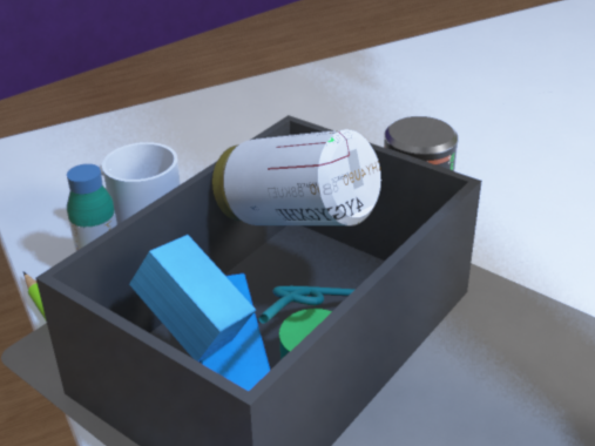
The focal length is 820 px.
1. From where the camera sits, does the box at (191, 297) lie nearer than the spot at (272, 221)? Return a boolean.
True
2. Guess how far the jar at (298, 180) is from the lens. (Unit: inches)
Approx. 24.4 inches.
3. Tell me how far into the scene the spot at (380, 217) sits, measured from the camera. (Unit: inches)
Approx. 29.7 inches.
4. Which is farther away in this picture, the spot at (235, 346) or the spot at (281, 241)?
The spot at (281, 241).
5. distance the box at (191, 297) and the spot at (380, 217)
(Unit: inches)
Approx. 9.4 inches.
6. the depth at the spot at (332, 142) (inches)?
Approx. 24.2 inches.
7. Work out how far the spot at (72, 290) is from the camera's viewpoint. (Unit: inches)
Approx. 22.4 inches.
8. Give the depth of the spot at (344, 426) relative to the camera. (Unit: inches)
Approx. 24.2 inches.
